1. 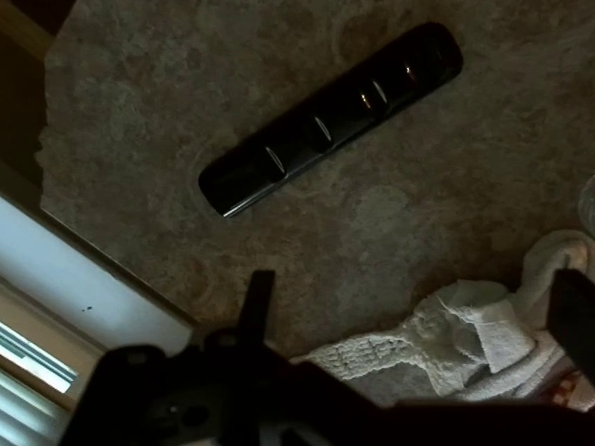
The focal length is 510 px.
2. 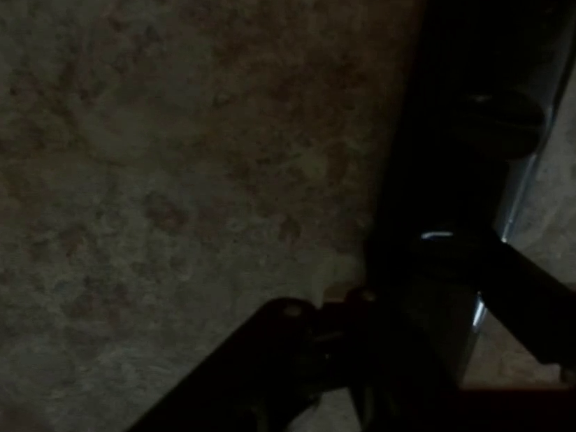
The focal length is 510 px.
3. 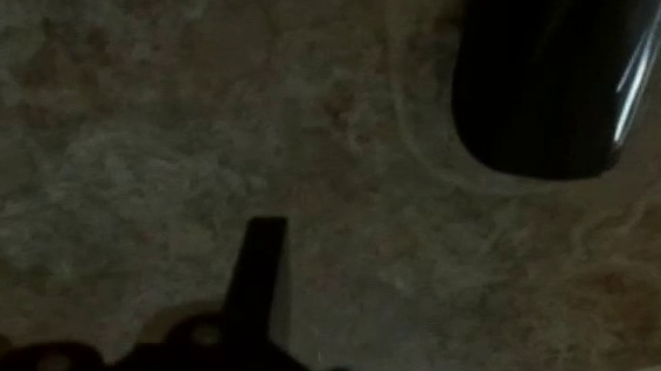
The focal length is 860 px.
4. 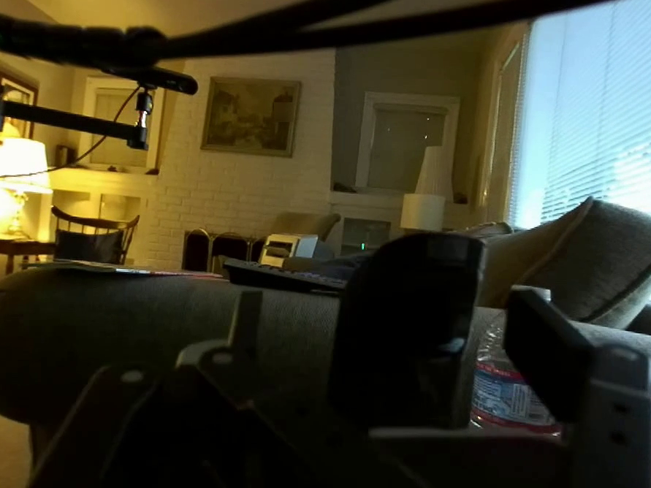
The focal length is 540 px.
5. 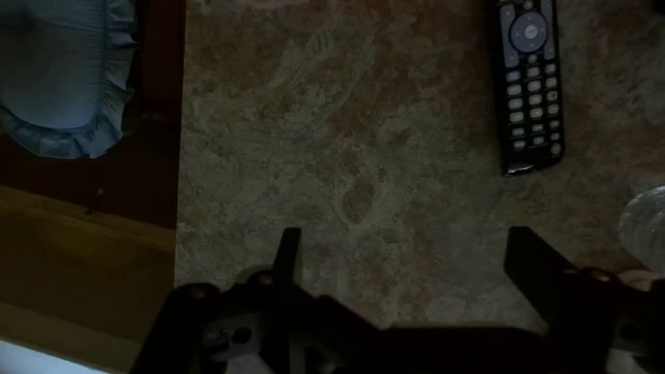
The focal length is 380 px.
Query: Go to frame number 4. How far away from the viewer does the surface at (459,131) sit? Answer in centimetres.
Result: Roughly 413.7 cm.
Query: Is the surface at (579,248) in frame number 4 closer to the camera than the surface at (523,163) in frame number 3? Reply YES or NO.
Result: NO.
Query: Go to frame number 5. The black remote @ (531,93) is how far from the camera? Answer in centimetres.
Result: Roughly 27.7 cm.
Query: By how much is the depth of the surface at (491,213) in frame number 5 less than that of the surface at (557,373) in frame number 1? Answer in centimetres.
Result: 6.1 cm.
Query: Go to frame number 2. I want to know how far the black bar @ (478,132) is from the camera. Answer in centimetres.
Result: Roughly 14.8 cm.
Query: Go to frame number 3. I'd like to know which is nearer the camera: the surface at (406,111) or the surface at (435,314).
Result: The surface at (406,111).
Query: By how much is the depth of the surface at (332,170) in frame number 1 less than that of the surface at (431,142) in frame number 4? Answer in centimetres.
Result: 373.4 cm.
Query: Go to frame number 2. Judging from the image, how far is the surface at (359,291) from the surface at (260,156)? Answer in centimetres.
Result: Roughly 6.2 cm.
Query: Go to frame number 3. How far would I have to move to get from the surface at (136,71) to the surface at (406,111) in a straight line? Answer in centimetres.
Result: Roughly 7.0 cm.
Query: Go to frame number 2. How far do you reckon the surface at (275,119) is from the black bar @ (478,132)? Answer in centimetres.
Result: Roughly 6.3 cm.
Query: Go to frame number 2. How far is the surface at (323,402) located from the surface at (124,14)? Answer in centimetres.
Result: Roughly 16.6 cm.
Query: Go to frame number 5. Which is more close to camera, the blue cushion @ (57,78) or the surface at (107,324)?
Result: The blue cushion @ (57,78).
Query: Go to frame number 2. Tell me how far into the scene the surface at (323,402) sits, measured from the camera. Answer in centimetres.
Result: Roughly 22.1 cm.
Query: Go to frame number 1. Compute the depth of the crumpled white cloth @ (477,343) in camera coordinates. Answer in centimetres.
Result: Roughly 37.8 cm.
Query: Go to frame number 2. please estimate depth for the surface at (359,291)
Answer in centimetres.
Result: Roughly 12.8 cm.
